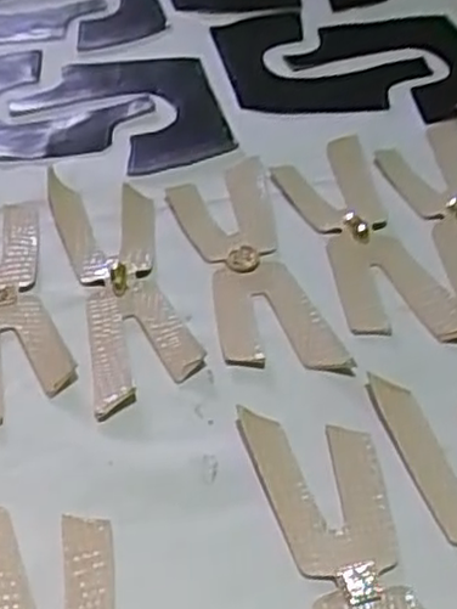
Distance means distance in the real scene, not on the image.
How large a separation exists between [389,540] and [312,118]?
0.406 metres

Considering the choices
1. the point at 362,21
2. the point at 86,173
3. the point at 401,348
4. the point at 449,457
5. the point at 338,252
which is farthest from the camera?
the point at 362,21

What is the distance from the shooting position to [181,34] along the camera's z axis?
0.839m

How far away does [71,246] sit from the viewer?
63.6cm

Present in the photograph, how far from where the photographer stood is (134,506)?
0.477 m

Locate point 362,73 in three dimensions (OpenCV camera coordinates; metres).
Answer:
(0.118, -0.203, 0.797)

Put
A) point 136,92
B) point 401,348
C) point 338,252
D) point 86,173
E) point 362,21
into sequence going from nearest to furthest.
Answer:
point 401,348, point 338,252, point 86,173, point 136,92, point 362,21

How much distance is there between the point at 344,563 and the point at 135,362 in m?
0.190

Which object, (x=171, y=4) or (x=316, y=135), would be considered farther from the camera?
(x=171, y=4)

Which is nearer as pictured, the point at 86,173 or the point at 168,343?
the point at 168,343

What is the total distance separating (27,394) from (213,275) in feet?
0.537

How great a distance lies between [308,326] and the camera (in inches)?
22.41

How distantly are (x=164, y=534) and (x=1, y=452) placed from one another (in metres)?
0.116

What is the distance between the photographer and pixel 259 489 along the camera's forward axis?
0.484 m

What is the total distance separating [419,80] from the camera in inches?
31.01

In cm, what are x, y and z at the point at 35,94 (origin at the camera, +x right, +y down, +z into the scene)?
(-17.5, -18.9, 78.2)

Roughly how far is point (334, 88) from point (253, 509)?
1.450ft

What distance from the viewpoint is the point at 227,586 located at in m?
0.441

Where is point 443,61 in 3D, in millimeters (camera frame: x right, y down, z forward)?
(189, -213, 803)

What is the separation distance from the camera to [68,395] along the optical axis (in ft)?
1.749

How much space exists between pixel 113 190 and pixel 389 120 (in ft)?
0.801

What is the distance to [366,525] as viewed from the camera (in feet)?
1.538

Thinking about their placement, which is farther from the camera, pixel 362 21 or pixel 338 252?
pixel 362 21
